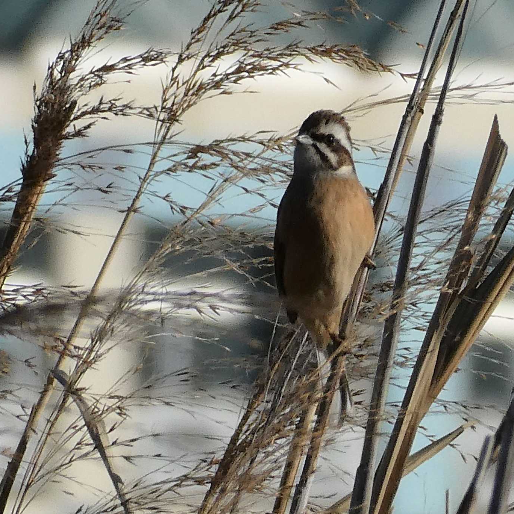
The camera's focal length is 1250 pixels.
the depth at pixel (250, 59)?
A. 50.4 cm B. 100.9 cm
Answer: A
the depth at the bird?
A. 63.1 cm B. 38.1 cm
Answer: A
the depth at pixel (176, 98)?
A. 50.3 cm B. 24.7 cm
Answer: A
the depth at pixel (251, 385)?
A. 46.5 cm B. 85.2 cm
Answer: A
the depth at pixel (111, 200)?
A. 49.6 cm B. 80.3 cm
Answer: A
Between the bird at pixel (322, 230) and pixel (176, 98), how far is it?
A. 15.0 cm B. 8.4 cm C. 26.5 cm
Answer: A
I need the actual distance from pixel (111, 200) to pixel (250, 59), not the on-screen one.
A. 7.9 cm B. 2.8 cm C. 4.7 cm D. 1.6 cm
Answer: A
